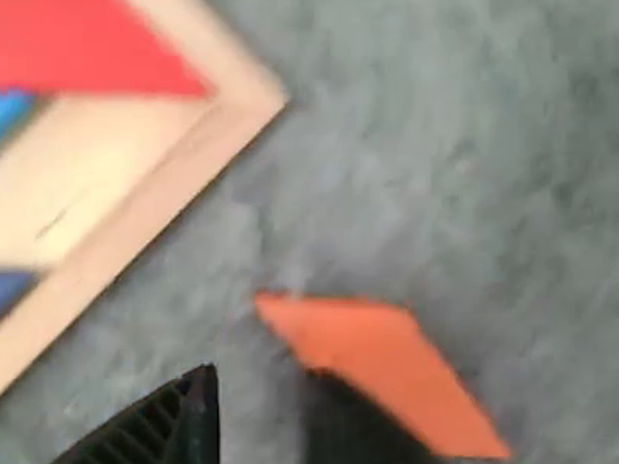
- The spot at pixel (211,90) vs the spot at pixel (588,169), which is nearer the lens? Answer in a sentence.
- The spot at pixel (211,90) is the nearer one.
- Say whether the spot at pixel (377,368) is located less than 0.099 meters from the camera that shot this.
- no
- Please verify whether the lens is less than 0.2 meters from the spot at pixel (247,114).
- yes
